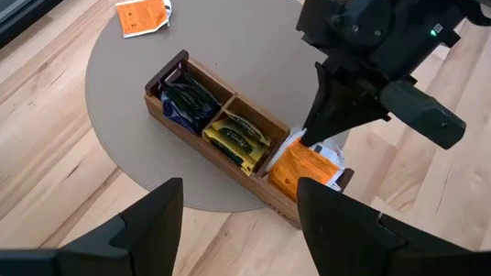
remaining fingertip advance to the wooden tray seen at x=237, y=104: 25.9 cm
